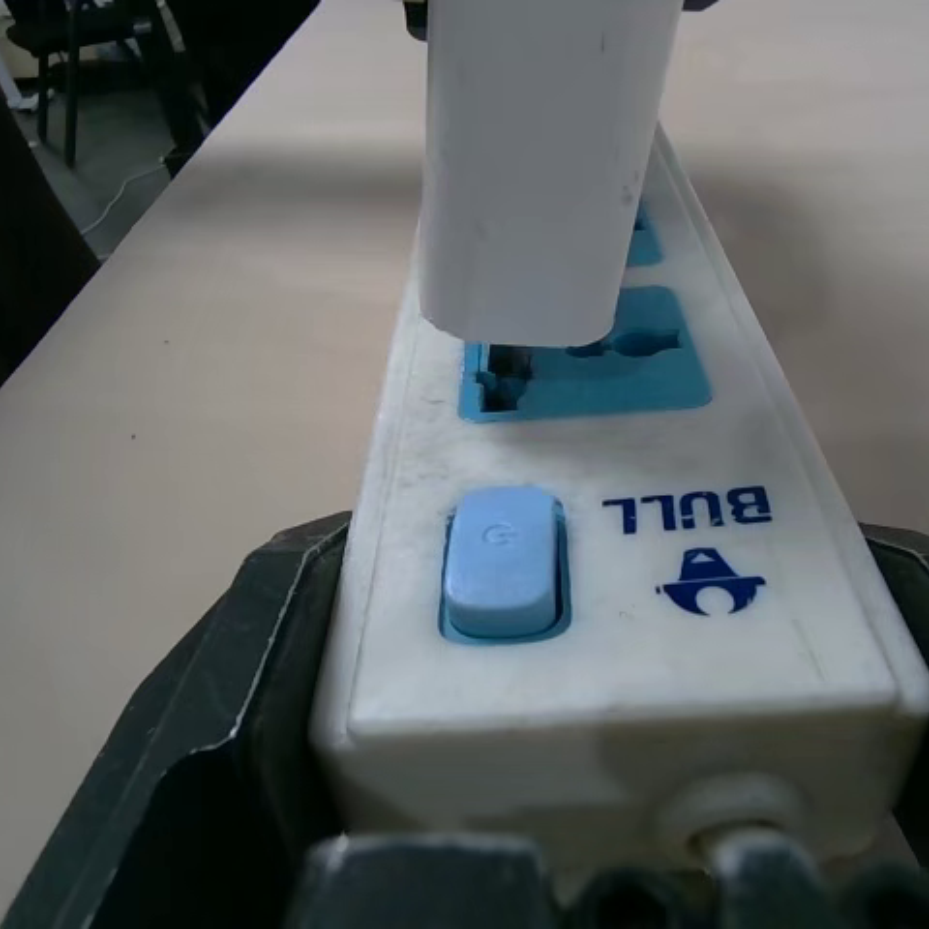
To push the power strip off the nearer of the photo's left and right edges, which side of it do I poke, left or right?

left

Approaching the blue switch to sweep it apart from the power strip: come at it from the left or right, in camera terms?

right

